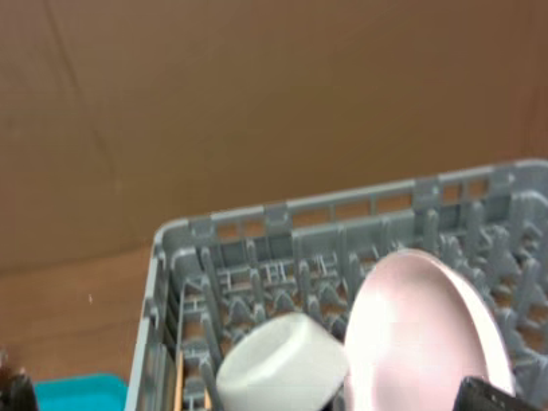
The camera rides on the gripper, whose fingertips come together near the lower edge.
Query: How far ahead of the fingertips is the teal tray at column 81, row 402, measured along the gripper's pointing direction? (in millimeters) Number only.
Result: 280
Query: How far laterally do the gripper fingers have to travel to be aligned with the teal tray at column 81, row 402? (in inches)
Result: left by 7.0
